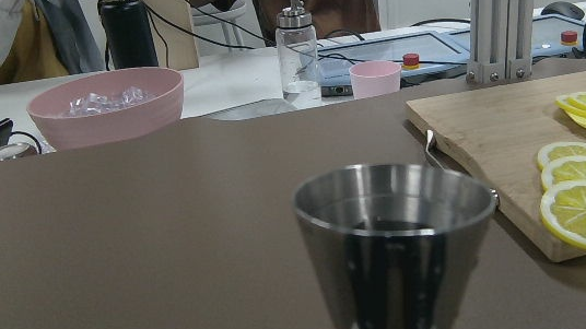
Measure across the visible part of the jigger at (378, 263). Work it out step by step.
Physical span ≈ 4.7 cm
Opposite edges: (312, 263), (473, 263)
Apparent span = 473 - 312 = 161 px
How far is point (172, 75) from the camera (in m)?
0.751
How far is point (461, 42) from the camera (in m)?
1.009
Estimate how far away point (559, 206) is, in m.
0.311
